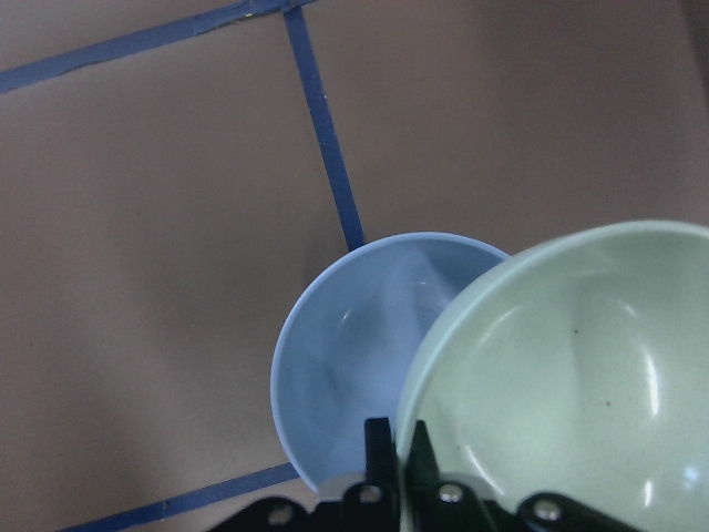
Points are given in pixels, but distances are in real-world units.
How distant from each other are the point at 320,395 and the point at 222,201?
11.3 centimetres

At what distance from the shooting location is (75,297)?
273 millimetres

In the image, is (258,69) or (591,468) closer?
(591,468)

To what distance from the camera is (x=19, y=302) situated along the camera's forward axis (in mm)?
272

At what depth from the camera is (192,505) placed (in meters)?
0.286

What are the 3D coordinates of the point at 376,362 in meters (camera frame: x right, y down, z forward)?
(0.010, 0.053, 0.279)

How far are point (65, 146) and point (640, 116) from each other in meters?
0.303

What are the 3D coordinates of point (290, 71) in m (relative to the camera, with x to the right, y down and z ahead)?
(-0.034, -0.100, 0.266)

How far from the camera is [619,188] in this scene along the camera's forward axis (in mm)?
279

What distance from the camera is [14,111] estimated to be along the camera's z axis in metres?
0.262

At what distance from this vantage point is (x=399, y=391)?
0.280 m

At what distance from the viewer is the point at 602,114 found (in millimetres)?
274

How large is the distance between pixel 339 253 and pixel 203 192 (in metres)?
0.078

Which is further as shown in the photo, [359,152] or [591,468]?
[359,152]

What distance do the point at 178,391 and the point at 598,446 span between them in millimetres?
207

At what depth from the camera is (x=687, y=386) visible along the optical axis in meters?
0.183

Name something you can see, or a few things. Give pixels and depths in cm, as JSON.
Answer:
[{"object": "green bowl", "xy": [576, 366], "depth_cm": 19.2}, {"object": "blue bowl", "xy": [345, 366], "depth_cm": 27.6}]
